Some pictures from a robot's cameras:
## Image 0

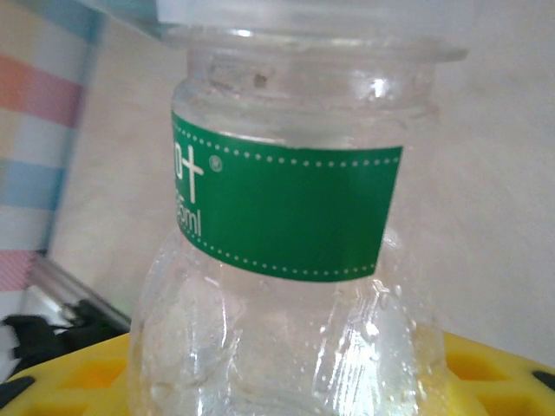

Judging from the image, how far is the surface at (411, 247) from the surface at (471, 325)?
Best guess: 7.4 cm.
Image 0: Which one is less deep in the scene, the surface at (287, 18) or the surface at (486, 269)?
The surface at (287, 18) is nearer the lens.
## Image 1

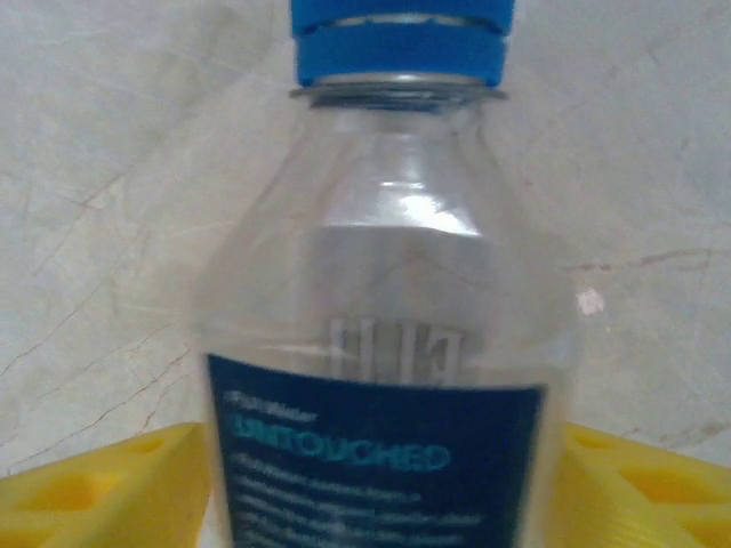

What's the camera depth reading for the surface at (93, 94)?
It's 9.7 cm away.
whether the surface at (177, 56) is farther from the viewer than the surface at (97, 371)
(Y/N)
N
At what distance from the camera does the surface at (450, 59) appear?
The depth is 6.6 cm.
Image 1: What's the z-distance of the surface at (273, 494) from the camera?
Its depth is about 6.5 cm.
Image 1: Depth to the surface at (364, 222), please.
About 9.0 cm.
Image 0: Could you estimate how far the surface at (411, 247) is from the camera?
The depth is 29.5 cm.
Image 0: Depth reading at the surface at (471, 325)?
Roughly 26.5 cm from the viewpoint.
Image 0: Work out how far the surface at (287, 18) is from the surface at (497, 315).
My estimate is 25.7 cm.
